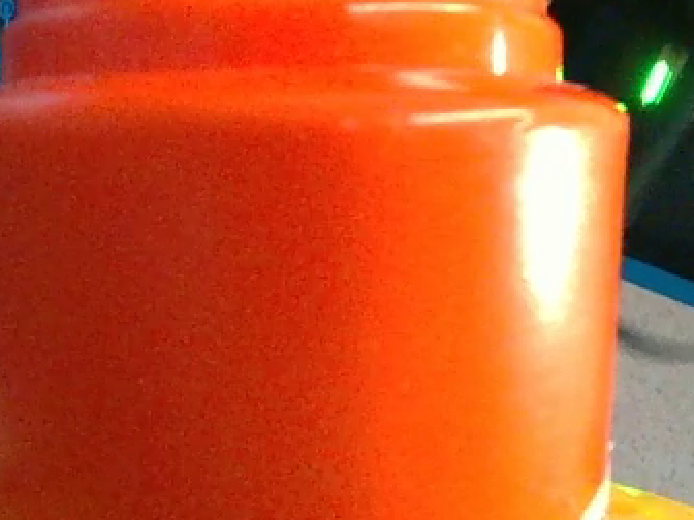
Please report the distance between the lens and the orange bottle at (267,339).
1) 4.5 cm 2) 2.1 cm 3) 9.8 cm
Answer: 1)
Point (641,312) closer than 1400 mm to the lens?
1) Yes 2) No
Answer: 1)
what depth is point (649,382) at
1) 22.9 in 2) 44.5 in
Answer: 1)
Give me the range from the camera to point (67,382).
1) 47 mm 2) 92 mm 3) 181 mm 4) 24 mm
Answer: 1)
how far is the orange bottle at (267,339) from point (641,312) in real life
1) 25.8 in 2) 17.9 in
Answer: 1)
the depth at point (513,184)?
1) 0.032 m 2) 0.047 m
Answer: 2)
